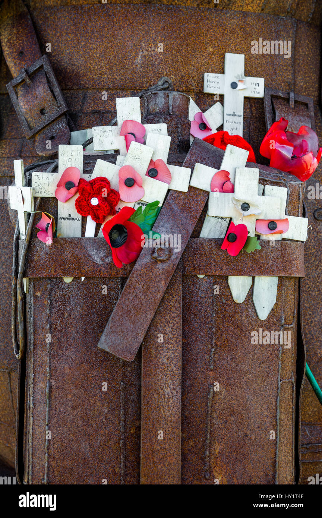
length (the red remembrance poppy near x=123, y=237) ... 2 inches
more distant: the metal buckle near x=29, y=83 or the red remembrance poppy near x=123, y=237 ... the metal buckle
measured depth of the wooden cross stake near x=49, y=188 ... 24 inches
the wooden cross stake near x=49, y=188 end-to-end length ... 6 inches
